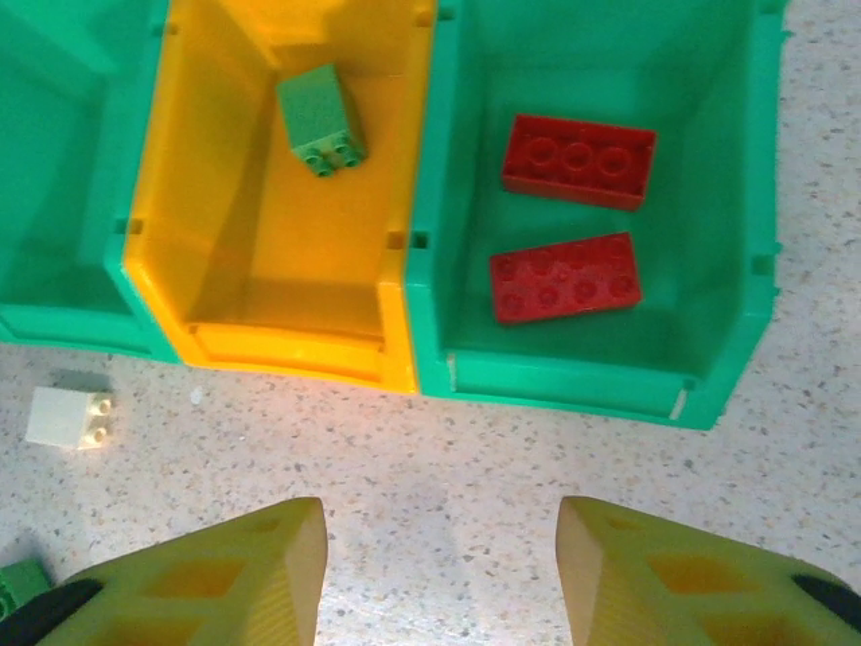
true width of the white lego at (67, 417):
4.3 cm.
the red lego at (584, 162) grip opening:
3.4 cm.
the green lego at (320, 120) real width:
3.5 cm.
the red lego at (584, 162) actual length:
6.3 cm.
